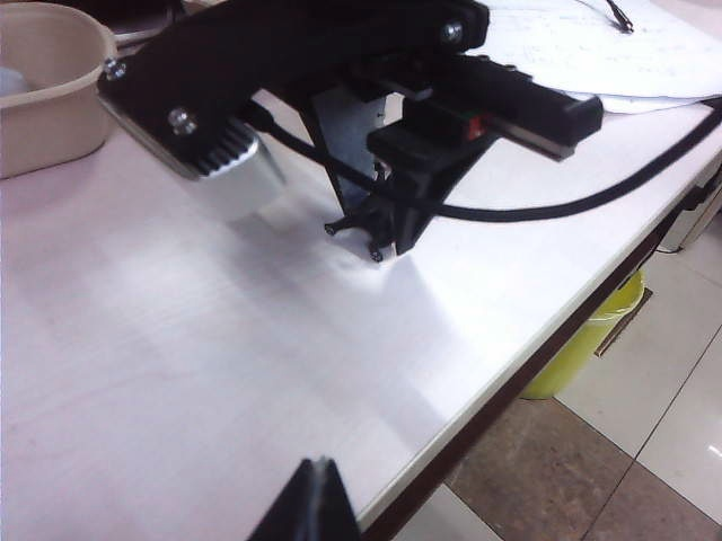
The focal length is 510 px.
Query: Given the surface at x=558, y=404 and the surface at x=588, y=183, return the one farther from the camera.
Result: Of the surface at x=558, y=404 and the surface at x=588, y=183, the one farther from the camera is the surface at x=558, y=404.
Query: I need to know: is the surface at x=495, y=171 over 60 cm from the camera? True or false?
Result: false
Query: Estimate, in the real 3D scene, the distance from the surface at x=495, y=171 to the surface at x=588, y=183. Give it in centimeters.
Result: The straight-line distance between the surface at x=495, y=171 and the surface at x=588, y=183 is 5.5 cm.
Query: Which is the more distant of the surface at x=324, y=104 and the surface at x=468, y=88?
Result: Between the surface at x=324, y=104 and the surface at x=468, y=88, the one lying at greater depth is the surface at x=324, y=104.
Query: Where along the depth axis is the surface at x=44, y=328, counting from the camera? Give it in centimeters.
Result: Along the camera's viewing axis, the surface at x=44, y=328 is 20.7 cm out.
